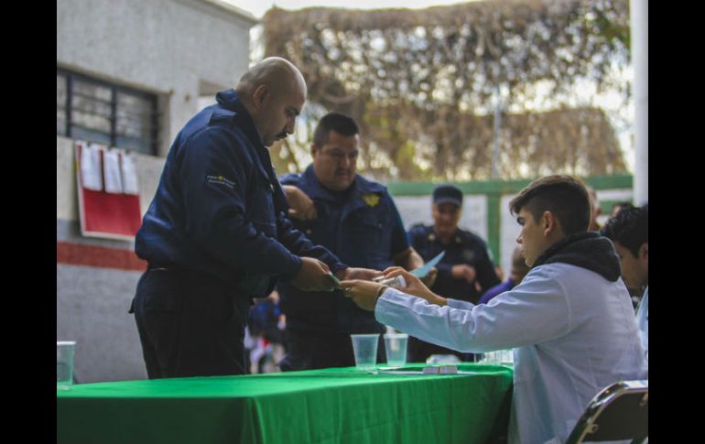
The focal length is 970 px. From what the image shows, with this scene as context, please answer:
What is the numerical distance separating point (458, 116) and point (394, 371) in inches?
450

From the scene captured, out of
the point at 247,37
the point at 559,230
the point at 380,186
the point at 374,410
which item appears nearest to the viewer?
the point at 374,410

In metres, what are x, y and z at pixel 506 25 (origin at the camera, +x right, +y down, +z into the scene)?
(2.29, -2.93, 14.48)

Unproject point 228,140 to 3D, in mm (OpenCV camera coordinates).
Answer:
(-457, -300, 3590)

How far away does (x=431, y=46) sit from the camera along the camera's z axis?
14.6m

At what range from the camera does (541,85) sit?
1441 centimetres

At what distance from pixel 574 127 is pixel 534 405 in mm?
11128

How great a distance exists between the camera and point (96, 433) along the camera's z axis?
2.10 meters

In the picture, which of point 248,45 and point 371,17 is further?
point 371,17

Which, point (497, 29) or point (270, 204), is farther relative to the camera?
point (497, 29)

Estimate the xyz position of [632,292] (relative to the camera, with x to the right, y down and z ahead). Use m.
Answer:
(1.57, 0.40, 5.47)

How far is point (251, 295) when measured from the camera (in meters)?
3.77

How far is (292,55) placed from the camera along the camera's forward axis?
1492cm

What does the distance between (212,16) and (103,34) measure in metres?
1.85

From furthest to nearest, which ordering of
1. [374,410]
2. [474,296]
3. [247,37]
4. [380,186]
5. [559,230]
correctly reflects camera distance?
1. [247,37]
2. [474,296]
3. [380,186]
4. [559,230]
5. [374,410]

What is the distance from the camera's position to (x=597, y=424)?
255 cm

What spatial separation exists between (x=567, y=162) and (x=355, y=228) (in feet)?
30.0

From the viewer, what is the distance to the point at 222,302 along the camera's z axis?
139 inches

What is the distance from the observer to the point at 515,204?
3492mm

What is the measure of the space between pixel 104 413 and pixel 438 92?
12.9 m

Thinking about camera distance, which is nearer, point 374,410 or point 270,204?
point 374,410

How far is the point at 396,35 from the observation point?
1462 cm

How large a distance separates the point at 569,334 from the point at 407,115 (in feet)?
38.4
